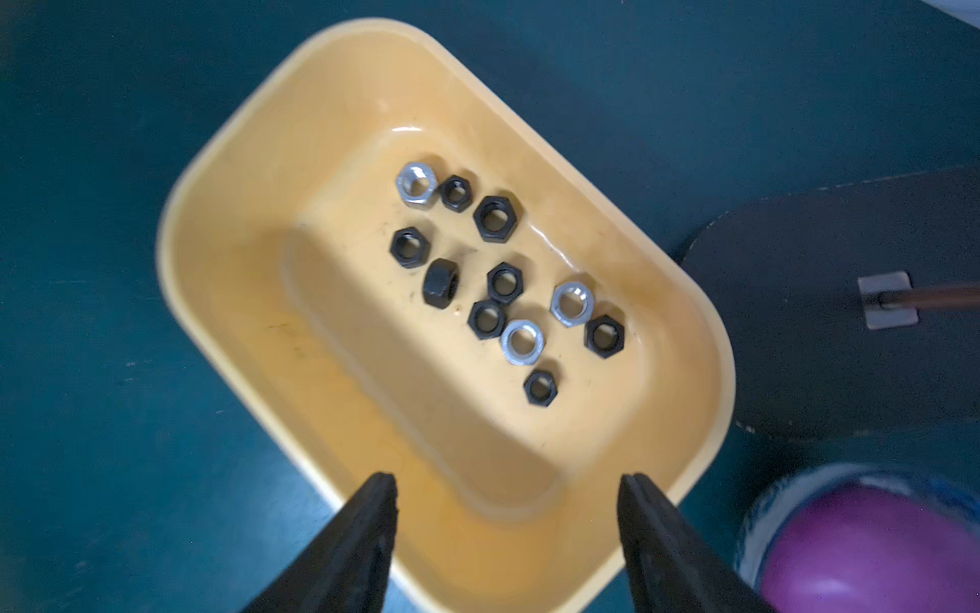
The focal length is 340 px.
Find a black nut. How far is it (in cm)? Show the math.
Position in the image: (440, 282)
Opposite edges: (432, 305), (448, 260)
Size in the image = sqrt((448 - 432)^2 + (305 - 260)^2) = 48 px
True size: about 2.5 cm
Depth = focal length * true size / size in the image = 340 * 2.5 / 48 = 17.7 cm
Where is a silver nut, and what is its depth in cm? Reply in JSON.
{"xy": [573, 288], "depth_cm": 19.2}
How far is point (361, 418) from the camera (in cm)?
18.5
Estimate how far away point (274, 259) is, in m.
0.207
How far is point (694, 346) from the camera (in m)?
0.156
